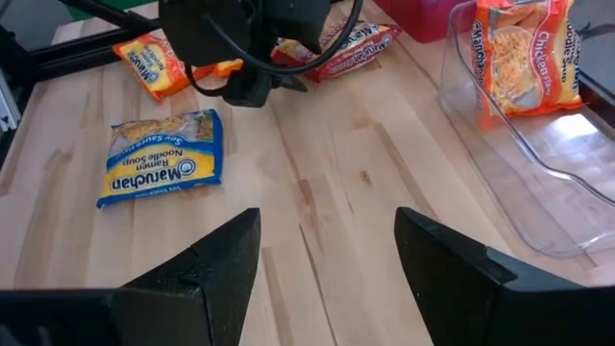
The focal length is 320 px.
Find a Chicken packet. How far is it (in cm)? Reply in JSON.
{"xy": [524, 53], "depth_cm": 32.8}
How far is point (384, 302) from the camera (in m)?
0.267
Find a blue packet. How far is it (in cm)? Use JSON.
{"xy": [164, 158], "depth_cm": 34.8}
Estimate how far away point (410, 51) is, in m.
0.455
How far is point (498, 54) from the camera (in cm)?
33.5
